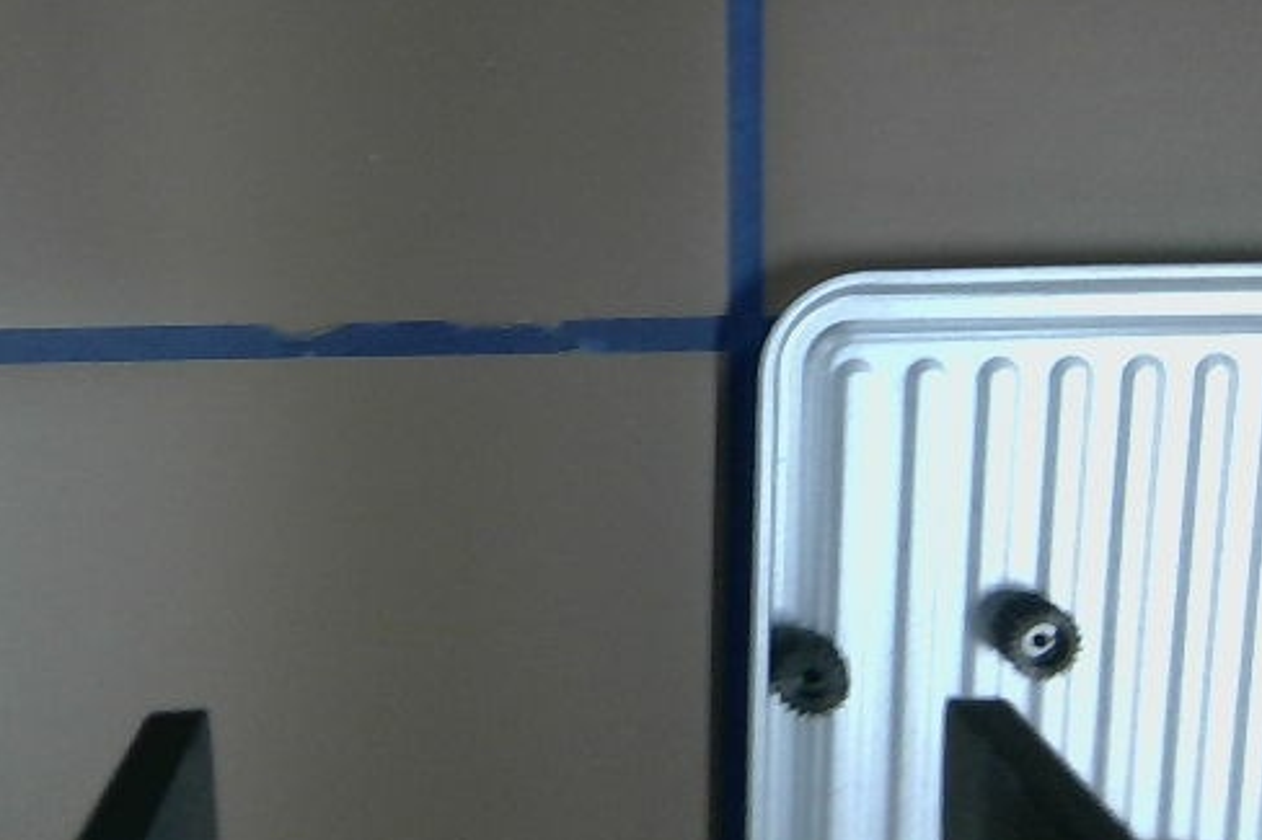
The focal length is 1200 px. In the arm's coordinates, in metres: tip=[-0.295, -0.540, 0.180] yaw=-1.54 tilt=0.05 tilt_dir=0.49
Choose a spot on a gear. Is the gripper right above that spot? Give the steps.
Gear: at (805, 662)
Going straight down, the gripper lands at: (538, 454)
Gap right in the image ≈ 0.072 m
Gap up in the image ≈ -0.057 m
Image right, in the arm's axes = (cos(yaw), sin(yaw)) = (cos(-1.54), sin(-1.54)) = (0.031, -1.000)
Image up, in the arm's axes = (-sin(yaw), cos(yaw)) = (1.000, 0.031)
Move = gap right * image right + gap up * image up = 0.072 * (0.031, -1.000) + (-0.057) * (1.000, 0.031) = (-0.055, -0.074) m
Target = tip + move = (-0.295, -0.540) + (-0.055, -0.074) = (-0.350, -0.614) m
Distance to move = sqrt((-0.055)^2 + (-0.074)^2) = 0.092 m
Lined up (within 0.02 m)? 0.092 >= 0.02, so no
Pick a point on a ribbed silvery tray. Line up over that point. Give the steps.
Ribbed silvery tray: at (1082, 435)
Going straight down, the gripper lands at: (538, 454)
Gap right in the image ≈ 0.153 m
Gap up in the image ≈ 0.003 m
Image right, in the arm's axes = (cos(yaw), sin(yaw)) = (cos(-1.54), sin(-1.54)) = (0.031, -1.000)
Image up, in the arm's axes = (-sin(yaw), cos(yaw)) = (1.000, 0.031)
Move = gap right * image right + gap up * image up = 0.153 * (0.031, -1.000) + 0.003 * (1.000, 0.031) = (0.008, -0.153) m
Target = tip + move = (-0.295, -0.540) + (0.008, -0.153) = (-0.287, -0.693) m
Distance to move = sqrt(0.008^2 + (-0.153)^2) = 0.153 m
Lined up before the move (within 0.02 m)? 0.153 >= 0.02, so no
